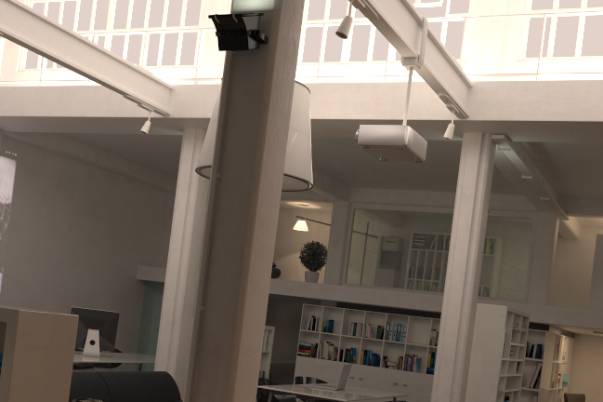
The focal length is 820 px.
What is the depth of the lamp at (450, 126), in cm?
1056.3
